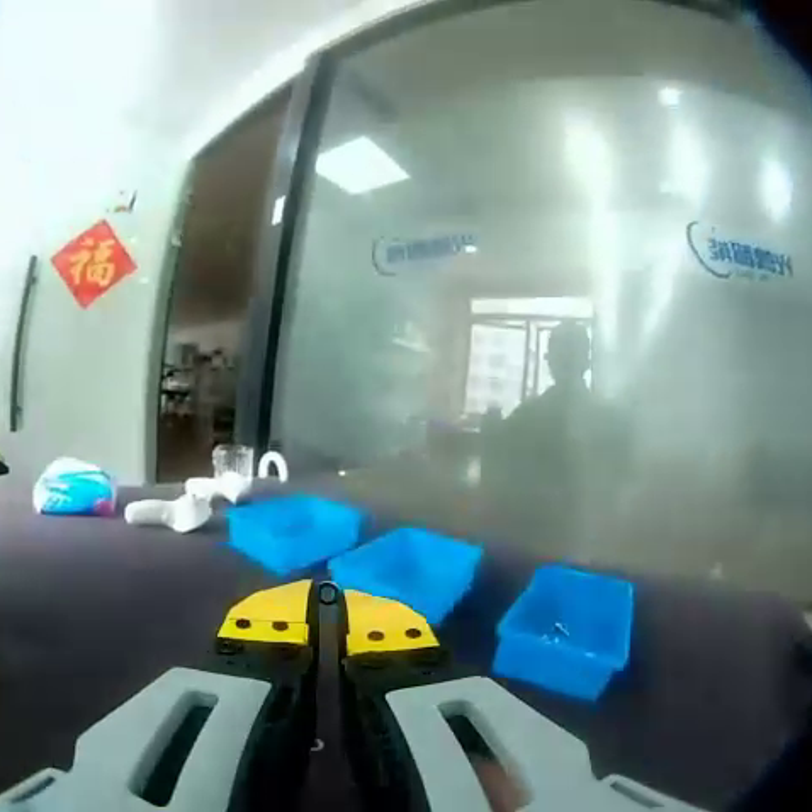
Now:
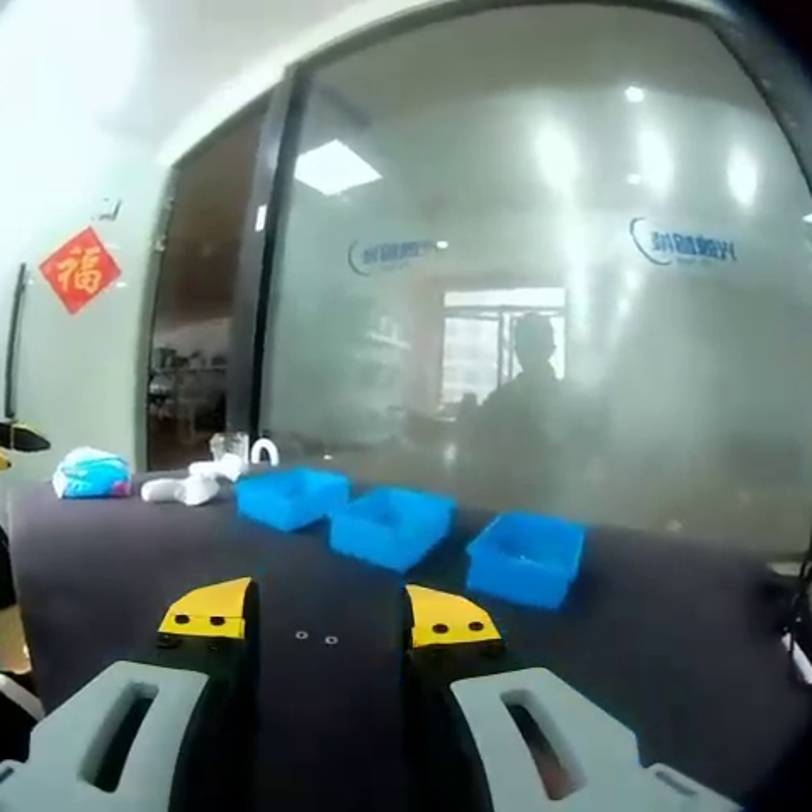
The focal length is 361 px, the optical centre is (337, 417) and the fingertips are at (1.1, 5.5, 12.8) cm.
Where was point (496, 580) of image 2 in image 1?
[529, 664]
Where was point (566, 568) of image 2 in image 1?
[617, 657]
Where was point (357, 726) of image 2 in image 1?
out of view
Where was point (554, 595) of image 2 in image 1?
[594, 683]
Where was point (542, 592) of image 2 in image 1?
[581, 680]
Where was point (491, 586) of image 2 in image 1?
[522, 671]
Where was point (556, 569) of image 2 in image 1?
[602, 659]
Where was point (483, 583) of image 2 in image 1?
[512, 666]
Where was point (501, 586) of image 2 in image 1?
[534, 672]
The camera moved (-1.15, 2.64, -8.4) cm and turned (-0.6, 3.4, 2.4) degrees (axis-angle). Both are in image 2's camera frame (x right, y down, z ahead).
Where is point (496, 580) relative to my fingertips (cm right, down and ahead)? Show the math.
Match in image 1: (529, 664)
Lens distortion: too large to triangulate
Depth ≈ 31.3 cm
Right of the camera ≈ 16.1 cm
Down from the camera ≈ 16.4 cm
From the fingertips = (right, down, depth) - fingertips = (16.1, 16.4, 31.3) - (1.1, 5.5, 12.8) = (15.0, 10.9, 18.5) cm
Between the fingers? no
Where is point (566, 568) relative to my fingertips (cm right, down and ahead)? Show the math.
Match in image 1: (617, 657)
Lens distortion: too large to triangulate
Depth ≈ 26.9 cm
Right of the camera ≈ 21.6 cm
Down from the camera ≈ 14.2 cm
From the fingertips = (right, down, depth) - fingertips = (21.6, 14.2, 26.9) - (1.1, 5.5, 12.8) = (20.5, 8.7, 14.1) cm
Between the fingers? no
